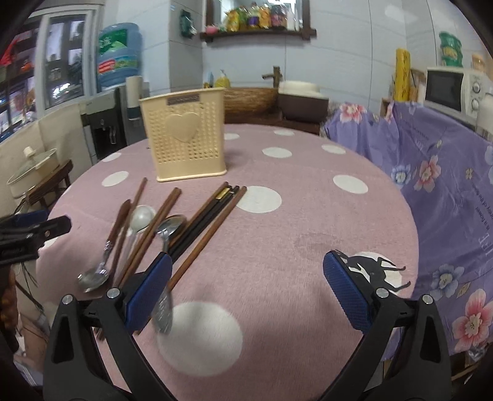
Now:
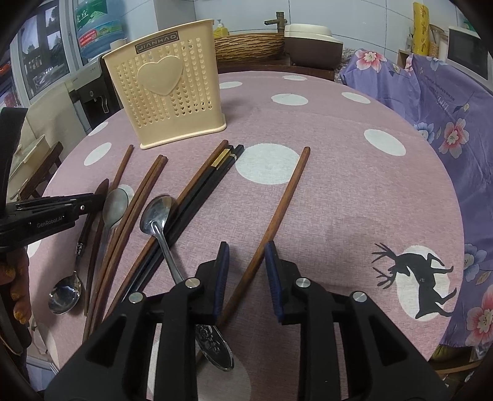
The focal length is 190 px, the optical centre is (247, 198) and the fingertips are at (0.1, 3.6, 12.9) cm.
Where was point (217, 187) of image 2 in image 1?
[220, 212]
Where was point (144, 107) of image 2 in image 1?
[166, 148]
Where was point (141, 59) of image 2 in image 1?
[169, 110]
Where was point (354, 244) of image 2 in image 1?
[315, 249]
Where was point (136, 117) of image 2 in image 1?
[159, 155]
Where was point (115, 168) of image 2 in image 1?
[133, 193]
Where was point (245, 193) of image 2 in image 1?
[240, 217]
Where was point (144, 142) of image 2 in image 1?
[161, 176]
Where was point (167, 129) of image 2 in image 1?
[181, 168]
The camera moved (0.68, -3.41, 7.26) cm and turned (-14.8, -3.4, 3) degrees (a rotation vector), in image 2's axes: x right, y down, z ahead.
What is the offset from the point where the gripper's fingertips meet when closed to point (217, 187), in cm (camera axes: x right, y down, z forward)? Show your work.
In image 1: (220, 212)
Lens distortion: small
Corrected for the turn = (220, 212) rotated by (14.8, 3.4, -3) degrees = (231, 164)
Disparity in y = 164 − 187 = -23 px
Pixels from centre = 164 − 198 = -34 px
Depth = (focal length × move down − pixels from centre × move ahead) / disparity = (190 × (-3.41) − (-34) × 7.26) / (-23) = (-647.9 − (-246.84)) / (-23) = -401.06 / (-23) = 17.4 cm
Right of the camera = (x − centre x) × depth / focal length = (217 − 247) × 17.4 / 190 = -2.7 cm
Down from the camera = (y − centre y) × depth / focal length = (187 − 198) × 17.4 / 190 = -1.0 cm
Offset = (right, down, depth) − fingertips = (-2.7, -1.0, 17.4) − (0.1, 3.6, 12.9) = (-2.8, -4.6, 4.5) cm
Between the fingers? no
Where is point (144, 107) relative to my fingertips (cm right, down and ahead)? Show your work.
In image 1: (166, 148)
Lens distortion: too large to triangulate
Depth by eye ≈ 19.8 cm
Right of the camera ≈ -13.3 cm
Down from the camera ≈ -11.8 cm
Offset = (right, down, depth) − fingertips = (-13.3, -11.8, 19.8) − (0.1, 3.6, 12.9) = (-13.4, -15.4, 6.9) cm
Between the fingers? no
